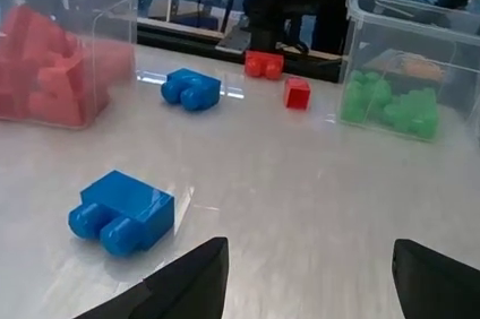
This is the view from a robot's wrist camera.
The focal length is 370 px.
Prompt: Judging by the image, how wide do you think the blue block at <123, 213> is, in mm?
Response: 72 millimetres.

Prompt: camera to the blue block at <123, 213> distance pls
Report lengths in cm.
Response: 27.6 centimetres.

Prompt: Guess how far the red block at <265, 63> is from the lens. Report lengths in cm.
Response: 61.0 centimetres.

